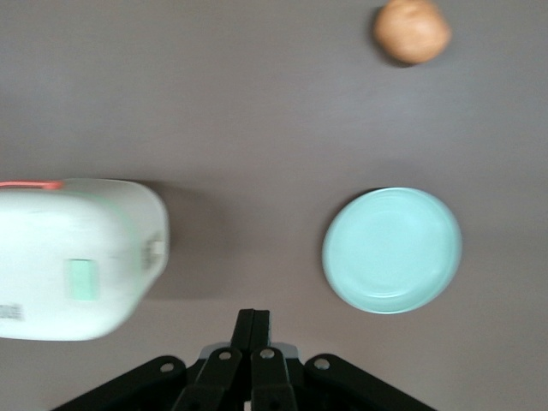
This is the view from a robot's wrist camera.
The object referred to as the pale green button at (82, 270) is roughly 4.3 cm long.
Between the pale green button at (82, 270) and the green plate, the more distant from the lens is the green plate.
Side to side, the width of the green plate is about 21.0 cm.
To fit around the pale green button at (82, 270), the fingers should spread 2.8 cm.
